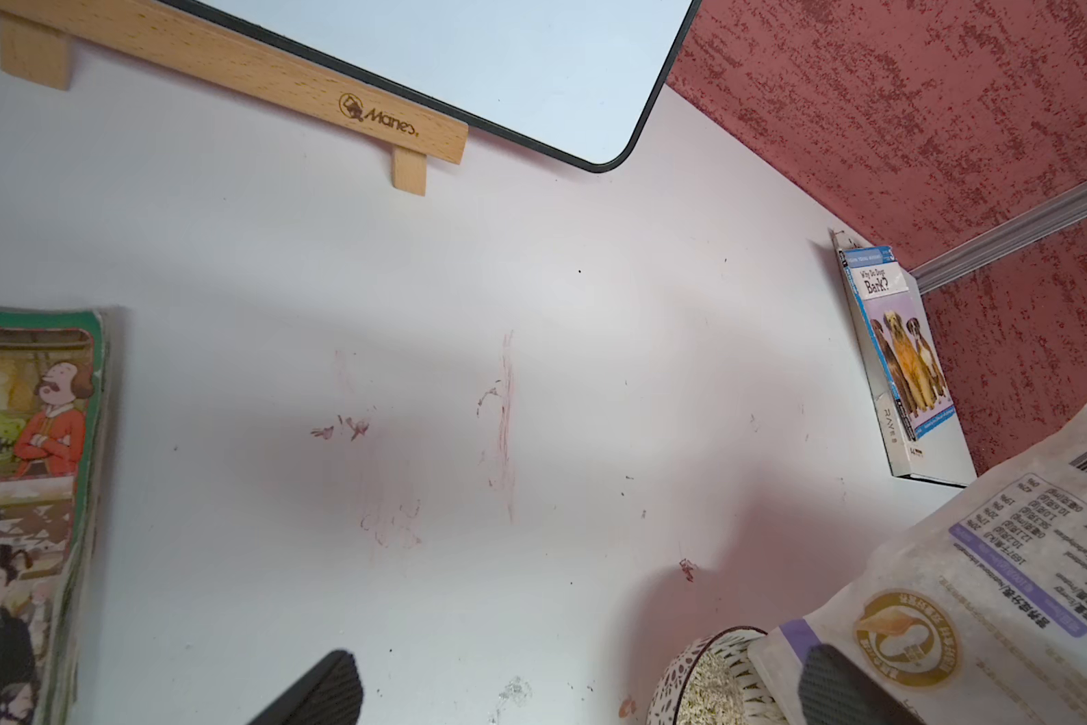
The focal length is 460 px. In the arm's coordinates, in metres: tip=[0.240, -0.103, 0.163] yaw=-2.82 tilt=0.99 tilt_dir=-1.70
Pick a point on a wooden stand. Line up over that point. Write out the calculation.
Wooden stand: pixel (145, 29)
Spot straight below the gripper: (400, 635)
Error right in the picture ≈ -0.138 m
Error up in the picture ≈ 0.210 m
Picture right, in the arm's axes = (cos(yaw), sin(yaw)) = (cos(-2.82), sin(-2.82)) = (-0.949, -0.316)
Picture up, in the arm's axes = (-sin(yaw), cos(yaw)) = (0.316, -0.949)
Move = error right × picture right + error up × picture up = -0.138 × (-0.949, -0.316) + 0.210 × (0.316, -0.949) = (0.197, -0.156) m
New position = tip + move = (0.240, -0.103) + (0.197, -0.156) = (0.437, -0.259) m
Length of the move = √(0.197² + (-0.156)²) = 0.251 m
Lined up already (within 0.02 m)? 0.251 ≥ 0.02, so no
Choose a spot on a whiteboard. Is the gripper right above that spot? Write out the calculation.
Whiteboard: pixel (552, 75)
Spot straight below the gripper: (400, 635)
Error right in the picture ≈ 0.026 m
Error up in the picture ≈ 0.273 m
Picture right, in the arm's axes = (cos(yaw), sin(yaw)) = (cos(-2.82), sin(-2.82)) = (-0.949, -0.316)
Picture up, in the arm's axes = (-sin(yaw), cos(yaw)) = (0.316, -0.949)
Move = error right × picture right + error up × picture up = 0.026 × (-0.949, -0.316) + 0.273 × (0.316, -0.949) = (0.062, -0.267) m
New position = tip + move = (0.240, -0.103) + (0.062, -0.267) = (0.302, -0.370) m
Length of the move = √(0.062² + (-0.267)²) = 0.274 m
Lined up (within 0.02 m)? 0.274 ≥ 0.02, so no
